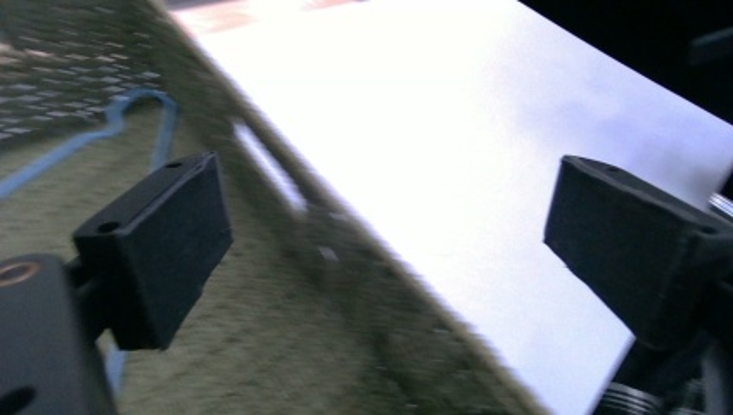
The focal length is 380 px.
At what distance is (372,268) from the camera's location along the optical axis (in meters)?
0.17

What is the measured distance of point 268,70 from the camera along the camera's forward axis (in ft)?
1.34

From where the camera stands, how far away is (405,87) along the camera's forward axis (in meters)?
0.44

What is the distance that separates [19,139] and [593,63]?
0.70 m

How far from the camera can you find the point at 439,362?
0.16m

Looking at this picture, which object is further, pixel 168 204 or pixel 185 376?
pixel 185 376

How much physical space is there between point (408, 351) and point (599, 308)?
207 mm

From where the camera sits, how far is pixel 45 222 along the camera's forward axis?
0.837 feet

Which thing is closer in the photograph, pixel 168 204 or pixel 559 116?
pixel 168 204

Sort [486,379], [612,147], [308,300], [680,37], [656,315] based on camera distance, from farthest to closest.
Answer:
[680,37] > [612,147] > [308,300] > [486,379] > [656,315]

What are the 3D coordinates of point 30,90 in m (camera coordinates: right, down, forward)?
(-0.254, -0.088, 0.281)

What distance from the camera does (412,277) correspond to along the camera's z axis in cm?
15.1

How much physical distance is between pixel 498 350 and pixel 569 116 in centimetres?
33.6

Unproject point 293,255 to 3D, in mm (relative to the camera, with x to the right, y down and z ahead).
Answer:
(-52, 34, 267)

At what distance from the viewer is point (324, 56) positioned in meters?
0.44

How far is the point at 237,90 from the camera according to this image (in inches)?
8.19

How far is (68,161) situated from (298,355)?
0.23 m
